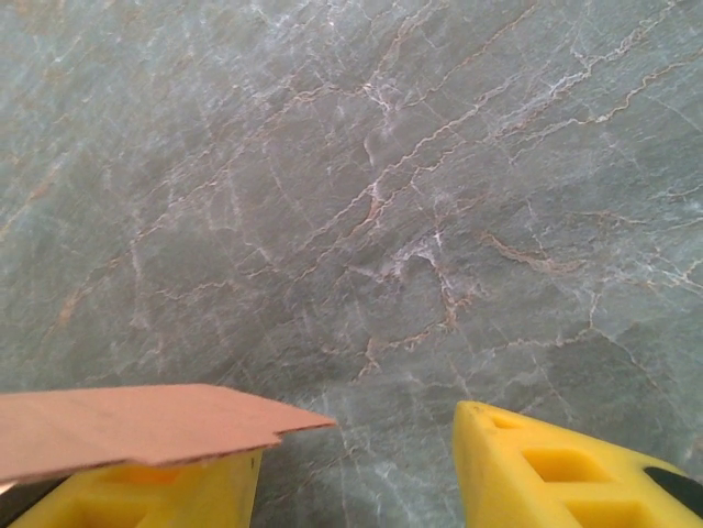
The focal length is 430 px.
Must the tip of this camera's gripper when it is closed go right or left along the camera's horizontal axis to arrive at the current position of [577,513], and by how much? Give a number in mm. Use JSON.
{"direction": "right", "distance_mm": 30}

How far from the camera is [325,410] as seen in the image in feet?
0.494

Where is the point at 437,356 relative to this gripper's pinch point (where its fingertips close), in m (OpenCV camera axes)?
(0.026, -0.005, 0.043)

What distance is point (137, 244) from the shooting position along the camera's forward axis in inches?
8.75

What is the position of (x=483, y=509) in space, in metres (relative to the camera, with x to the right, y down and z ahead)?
(0.022, 0.043, 0.073)

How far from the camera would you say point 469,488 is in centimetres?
8.3

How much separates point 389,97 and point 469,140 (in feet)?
0.129

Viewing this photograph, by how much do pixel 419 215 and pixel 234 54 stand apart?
0.140 meters

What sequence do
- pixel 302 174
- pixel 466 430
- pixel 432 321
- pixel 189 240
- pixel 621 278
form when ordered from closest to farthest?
pixel 466 430, pixel 621 278, pixel 432 321, pixel 302 174, pixel 189 240

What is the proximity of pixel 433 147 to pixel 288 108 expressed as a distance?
2.93 inches

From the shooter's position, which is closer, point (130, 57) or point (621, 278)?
point (621, 278)

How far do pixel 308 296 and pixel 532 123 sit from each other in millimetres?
98

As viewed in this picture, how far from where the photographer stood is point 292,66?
19.5 centimetres

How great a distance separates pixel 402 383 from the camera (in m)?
0.140

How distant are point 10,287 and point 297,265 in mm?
229

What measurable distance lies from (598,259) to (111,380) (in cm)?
21.7

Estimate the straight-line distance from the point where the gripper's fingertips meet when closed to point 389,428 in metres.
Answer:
0.050

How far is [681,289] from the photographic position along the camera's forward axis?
0.359 ft

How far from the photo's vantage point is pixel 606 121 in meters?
0.127

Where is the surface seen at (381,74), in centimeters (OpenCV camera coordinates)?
(1.0, -7.4, 17.0)

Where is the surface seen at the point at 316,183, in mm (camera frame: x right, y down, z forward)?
(-16, -31, 174)

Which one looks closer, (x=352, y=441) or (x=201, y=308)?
(x=352, y=441)

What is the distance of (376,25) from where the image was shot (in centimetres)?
17.7

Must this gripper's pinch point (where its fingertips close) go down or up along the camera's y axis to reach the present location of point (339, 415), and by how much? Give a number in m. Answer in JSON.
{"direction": "down", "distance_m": 0.018}

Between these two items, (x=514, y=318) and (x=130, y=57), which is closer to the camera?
(x=514, y=318)

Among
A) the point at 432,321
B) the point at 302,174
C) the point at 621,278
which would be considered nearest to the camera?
the point at 621,278

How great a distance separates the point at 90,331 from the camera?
0.226m
